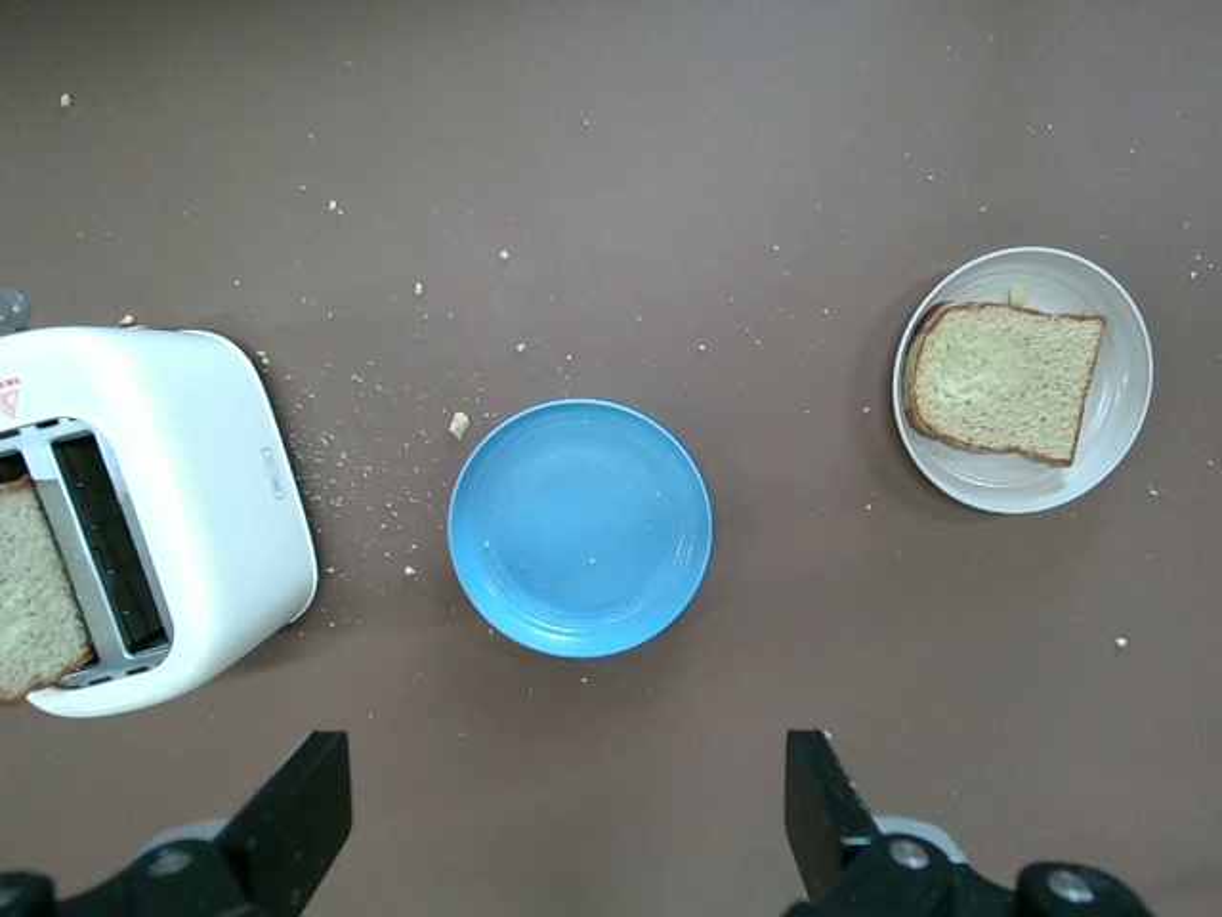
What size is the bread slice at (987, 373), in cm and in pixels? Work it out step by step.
Physical size ≈ 13.8 cm
Edge pixels: (907, 359), (1087, 392)
Apparent size = sqrt((1087 - 907)^2 + (392 - 359)^2) = 183 px
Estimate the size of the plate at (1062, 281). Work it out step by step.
Physical size ≈ 19.8 cm
Edge pixels: (961, 501), (1083, 259)
Apparent size = sqrt((1083 - 961)^2 + (501 - 259)^2) = 271 px
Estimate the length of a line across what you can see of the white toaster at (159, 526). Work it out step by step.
Physical size ≈ 21.6 cm
Edge pixels: (133, 329), (181, 694)
Apparent size = sqrt((181 - 133)^2 + (694 - 329)^2) = 368 px
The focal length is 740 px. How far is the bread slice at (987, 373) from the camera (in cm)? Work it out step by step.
Depth = focal length * physical size / apparent size = 740 * 13.8 / 183 = 55.8 cm
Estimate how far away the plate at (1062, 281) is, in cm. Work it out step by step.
Depth = focal length * physical size / apparent size = 740 * 19.8 / 271 = 54.1 cm
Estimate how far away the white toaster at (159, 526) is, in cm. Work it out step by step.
Depth = focal length * physical size / apparent size = 740 * 21.6 / 368 = 43.4 cm
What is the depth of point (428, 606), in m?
0.584
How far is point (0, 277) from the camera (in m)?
0.543
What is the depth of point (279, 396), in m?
0.560
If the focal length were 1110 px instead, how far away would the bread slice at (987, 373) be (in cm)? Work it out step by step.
Depth = focal length * physical size / apparent size = 1110 * 13.8 / 183 = 83.7 cm
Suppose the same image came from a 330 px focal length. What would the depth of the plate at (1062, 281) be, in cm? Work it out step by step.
Depth = focal length * physical size / apparent size = 330 * 19.8 / 271 = 24.1 cm
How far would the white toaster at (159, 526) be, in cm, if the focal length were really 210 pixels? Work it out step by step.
Depth = focal length * physical size / apparent size = 210 * 21.6 / 368 = 12.3 cm
